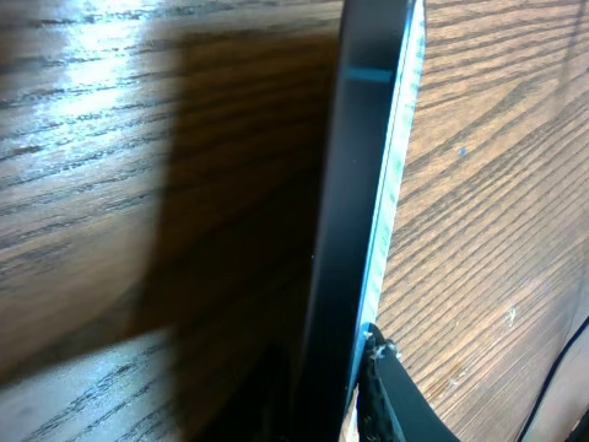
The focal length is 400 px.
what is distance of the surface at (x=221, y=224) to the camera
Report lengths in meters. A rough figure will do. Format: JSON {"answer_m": 0.09}
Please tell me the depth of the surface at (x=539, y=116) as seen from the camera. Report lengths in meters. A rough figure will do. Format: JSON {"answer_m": 0.17}
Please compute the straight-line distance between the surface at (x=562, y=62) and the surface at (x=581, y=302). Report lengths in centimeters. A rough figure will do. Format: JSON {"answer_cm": 23}
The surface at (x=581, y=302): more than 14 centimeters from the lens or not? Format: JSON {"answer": true}
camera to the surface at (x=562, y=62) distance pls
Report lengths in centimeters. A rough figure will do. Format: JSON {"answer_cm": 17}
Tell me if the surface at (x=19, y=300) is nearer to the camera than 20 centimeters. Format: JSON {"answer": true}
